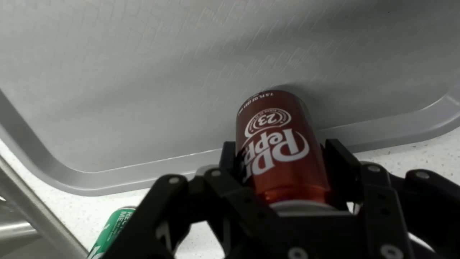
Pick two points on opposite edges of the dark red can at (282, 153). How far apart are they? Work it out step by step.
Real size ~ 4.4 cm
Edge pixels: (244, 163), (318, 144)
Size in the image = sqrt((318 - 244)**2 + (163 - 144)**2) = 76 px
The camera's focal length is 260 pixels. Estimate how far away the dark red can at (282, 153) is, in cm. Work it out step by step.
Distance = focal length * real size / size in the image = 260 * 4.4 / 76 = 15.1 cm
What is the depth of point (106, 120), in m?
0.242
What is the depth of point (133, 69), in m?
0.214
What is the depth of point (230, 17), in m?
0.188
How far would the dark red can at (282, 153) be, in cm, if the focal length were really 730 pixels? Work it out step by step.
Distance = focal length * real size / size in the image = 730 * 4.4 / 76 = 42.3 cm
